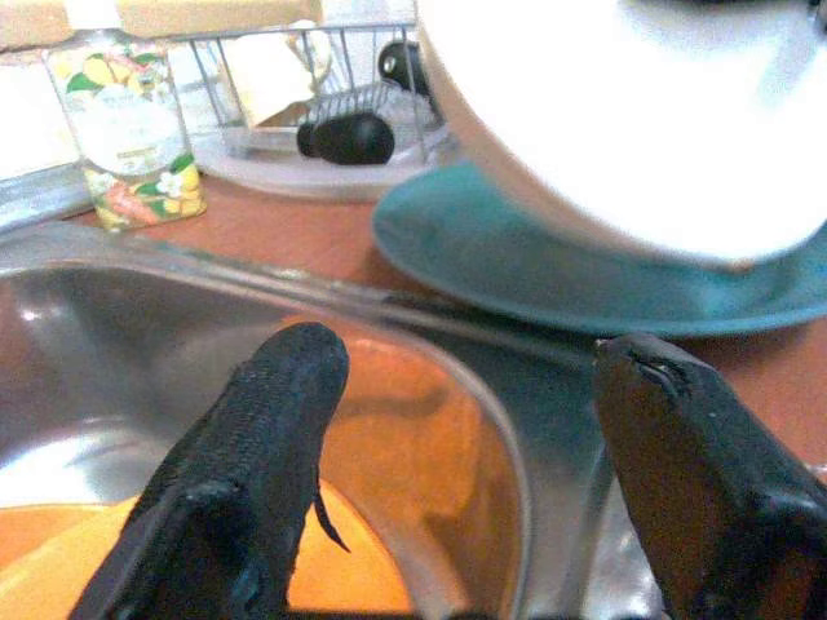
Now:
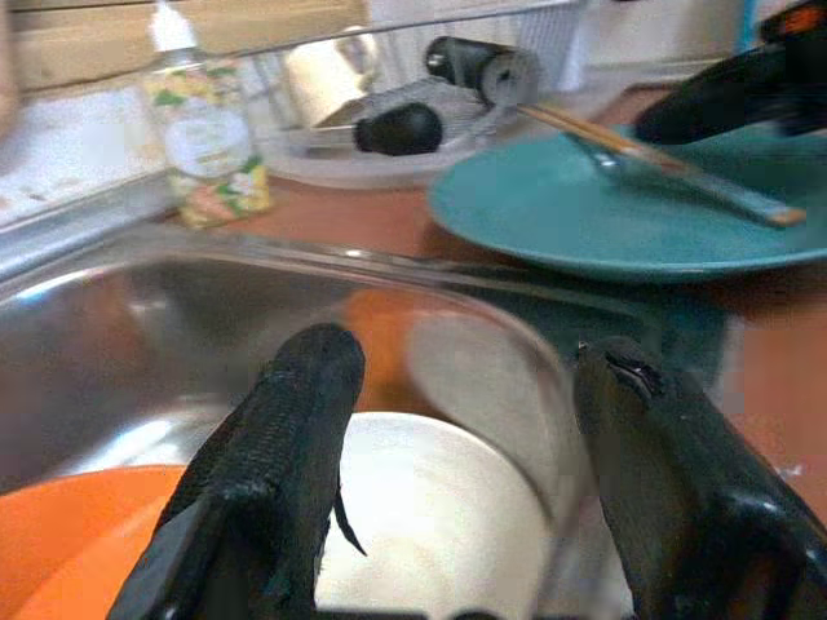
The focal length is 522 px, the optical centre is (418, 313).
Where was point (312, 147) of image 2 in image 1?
[252, 148]
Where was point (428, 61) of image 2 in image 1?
[381, 65]
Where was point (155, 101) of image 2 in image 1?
[69, 84]
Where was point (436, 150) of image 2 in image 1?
[386, 162]
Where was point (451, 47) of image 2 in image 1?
[406, 51]
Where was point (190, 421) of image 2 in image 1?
[97, 447]
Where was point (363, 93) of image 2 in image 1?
[311, 94]
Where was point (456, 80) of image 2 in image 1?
[410, 88]
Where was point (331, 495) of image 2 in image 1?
on the gripper
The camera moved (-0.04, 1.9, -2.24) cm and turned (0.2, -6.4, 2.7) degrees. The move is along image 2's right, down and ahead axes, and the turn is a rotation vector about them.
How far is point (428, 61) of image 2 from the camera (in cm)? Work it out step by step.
In image 1: (381, 65)
Lens distortion: small
Corrected for the turn = (381, 65) rotated by (-0.2, 6.4, -2.7) degrees = (428, 69)
Shift in y = 69 - 61 = 8 px, too small to triangulate
Depth by eye: about 62.2 cm
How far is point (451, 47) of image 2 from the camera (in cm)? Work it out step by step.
In image 1: (406, 51)
Lens distortion: small
Corrected for the turn = (406, 51) rotated by (-0.2, 6.4, -2.7) degrees = (452, 52)
Shift in y = 52 - 47 = 5 px, too small to triangulate
Depth by eye: about 60.6 cm
